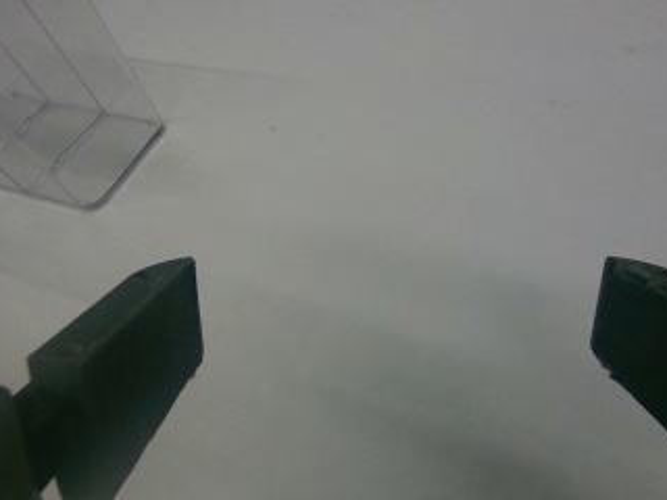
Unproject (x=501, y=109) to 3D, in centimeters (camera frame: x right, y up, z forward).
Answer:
(7.4, 6.2, 19.6)

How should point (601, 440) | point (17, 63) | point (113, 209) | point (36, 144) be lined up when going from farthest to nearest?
1. point (113, 209)
2. point (36, 144)
3. point (17, 63)
4. point (601, 440)

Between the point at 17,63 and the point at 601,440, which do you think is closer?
the point at 601,440

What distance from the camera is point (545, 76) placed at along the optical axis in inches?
7.99

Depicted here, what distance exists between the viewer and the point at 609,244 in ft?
0.495

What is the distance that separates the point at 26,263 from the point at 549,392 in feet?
0.678

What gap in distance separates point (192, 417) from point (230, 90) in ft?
0.546

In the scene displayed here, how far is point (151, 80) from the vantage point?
0.850ft

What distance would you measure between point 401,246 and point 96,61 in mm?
146

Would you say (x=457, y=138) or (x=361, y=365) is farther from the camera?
(x=457, y=138)

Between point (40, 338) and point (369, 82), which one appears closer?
point (40, 338)

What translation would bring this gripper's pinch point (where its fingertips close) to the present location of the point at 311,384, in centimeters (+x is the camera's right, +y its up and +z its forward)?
(-2.1, -3.6, 3.2)

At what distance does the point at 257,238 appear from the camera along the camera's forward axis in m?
0.181

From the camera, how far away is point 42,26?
0.541 ft

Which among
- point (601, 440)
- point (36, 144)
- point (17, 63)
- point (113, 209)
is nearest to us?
point (601, 440)

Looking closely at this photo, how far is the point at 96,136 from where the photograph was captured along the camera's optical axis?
22.0cm

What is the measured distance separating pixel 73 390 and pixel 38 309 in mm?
146

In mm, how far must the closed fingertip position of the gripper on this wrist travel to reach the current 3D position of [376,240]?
59

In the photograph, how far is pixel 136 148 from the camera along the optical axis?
22.0 cm

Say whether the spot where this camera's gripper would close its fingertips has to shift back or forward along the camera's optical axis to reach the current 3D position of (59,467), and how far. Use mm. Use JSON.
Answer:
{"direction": "back", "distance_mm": 51}

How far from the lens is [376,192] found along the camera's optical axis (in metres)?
0.183

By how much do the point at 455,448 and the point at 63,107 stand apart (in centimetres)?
19.1

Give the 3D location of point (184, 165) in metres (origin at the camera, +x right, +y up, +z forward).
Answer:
(-0.069, 0.039, 0.212)

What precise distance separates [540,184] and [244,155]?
5.02 inches

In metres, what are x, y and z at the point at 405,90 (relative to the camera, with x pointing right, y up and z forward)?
(0.035, 0.076, 0.215)

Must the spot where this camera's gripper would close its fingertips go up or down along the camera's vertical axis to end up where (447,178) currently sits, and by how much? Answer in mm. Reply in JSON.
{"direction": "up", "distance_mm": 35}

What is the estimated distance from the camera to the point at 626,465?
0.115 meters
